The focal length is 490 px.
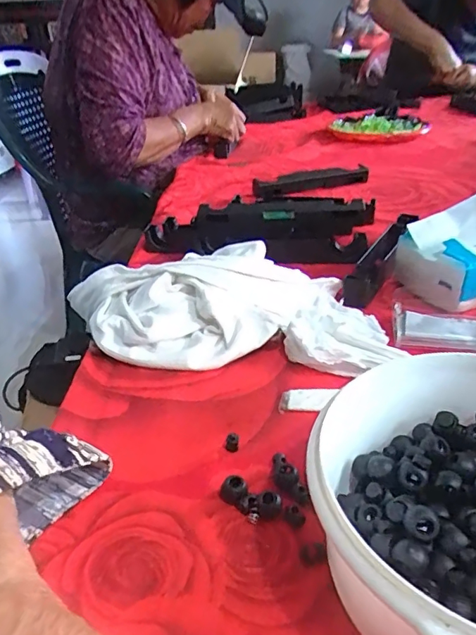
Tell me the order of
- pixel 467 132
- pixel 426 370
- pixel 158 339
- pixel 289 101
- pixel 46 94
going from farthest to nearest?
pixel 289 101
pixel 467 132
pixel 46 94
pixel 158 339
pixel 426 370

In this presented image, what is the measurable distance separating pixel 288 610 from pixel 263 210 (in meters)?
0.43

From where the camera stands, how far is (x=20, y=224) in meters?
2.56

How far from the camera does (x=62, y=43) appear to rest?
81.2 centimetres

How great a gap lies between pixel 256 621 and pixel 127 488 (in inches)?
4.27

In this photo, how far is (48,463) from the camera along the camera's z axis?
10.74 inches

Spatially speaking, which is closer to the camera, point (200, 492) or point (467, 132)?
point (200, 492)

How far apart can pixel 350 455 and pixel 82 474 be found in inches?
6.54

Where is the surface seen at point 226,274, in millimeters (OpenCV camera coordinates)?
(-10, -38, 436)

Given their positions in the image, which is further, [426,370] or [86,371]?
[86,371]

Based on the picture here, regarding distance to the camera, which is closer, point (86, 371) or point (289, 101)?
point (86, 371)

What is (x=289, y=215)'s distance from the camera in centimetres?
57.7

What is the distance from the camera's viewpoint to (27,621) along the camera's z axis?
17.2 cm

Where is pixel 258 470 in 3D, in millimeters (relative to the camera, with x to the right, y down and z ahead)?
(13, 97, 309)

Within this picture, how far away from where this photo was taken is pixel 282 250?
0.55 metres

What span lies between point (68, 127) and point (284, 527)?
837 millimetres

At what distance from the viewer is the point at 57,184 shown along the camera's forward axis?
3.074 feet

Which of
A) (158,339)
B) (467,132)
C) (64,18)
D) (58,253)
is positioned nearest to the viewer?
(158,339)

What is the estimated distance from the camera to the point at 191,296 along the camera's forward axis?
0.42 metres

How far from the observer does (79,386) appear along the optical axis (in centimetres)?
38.9

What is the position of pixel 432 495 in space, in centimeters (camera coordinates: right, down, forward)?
(10.0, 9.1, 25.1)

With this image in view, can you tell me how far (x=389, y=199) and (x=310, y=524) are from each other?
623mm

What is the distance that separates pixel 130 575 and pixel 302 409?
0.16m
